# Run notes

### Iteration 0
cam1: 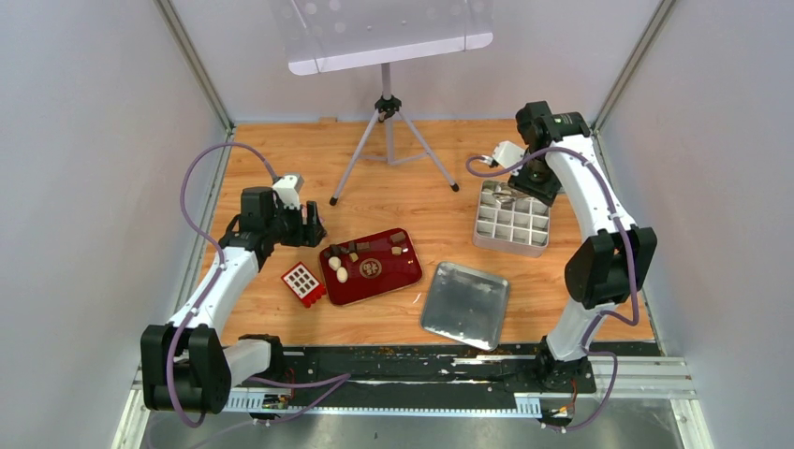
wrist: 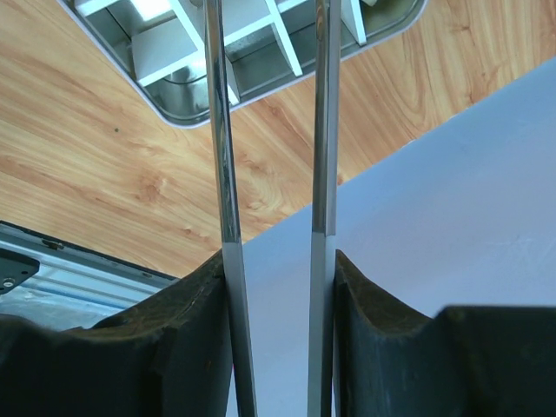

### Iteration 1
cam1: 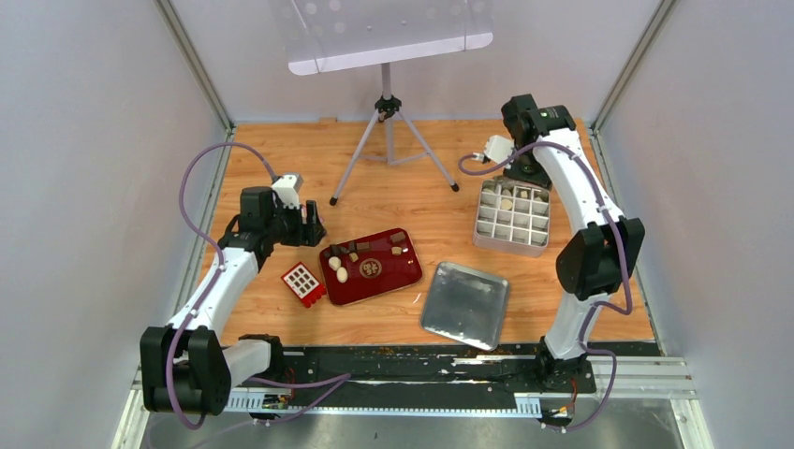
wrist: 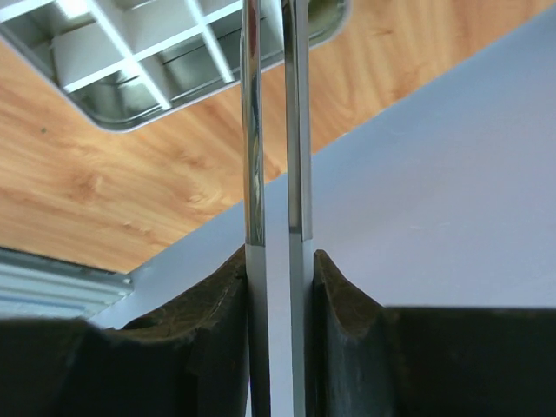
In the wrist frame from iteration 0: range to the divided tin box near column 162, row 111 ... 0.24 metres
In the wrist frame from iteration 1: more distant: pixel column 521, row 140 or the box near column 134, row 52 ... pixel column 521, row 140
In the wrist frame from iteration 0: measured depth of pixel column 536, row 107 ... 0.40 metres
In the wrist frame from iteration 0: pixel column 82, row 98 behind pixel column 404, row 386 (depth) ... 0.23 metres
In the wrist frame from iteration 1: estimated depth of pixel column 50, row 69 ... 0.22 metres
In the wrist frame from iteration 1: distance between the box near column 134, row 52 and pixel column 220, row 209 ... 0.28 metres
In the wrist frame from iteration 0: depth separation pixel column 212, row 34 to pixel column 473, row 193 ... 0.30 metres
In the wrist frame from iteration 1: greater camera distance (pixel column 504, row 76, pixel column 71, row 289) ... pixel column 71, row 289
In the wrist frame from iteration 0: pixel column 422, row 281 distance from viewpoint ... 0.40 metres
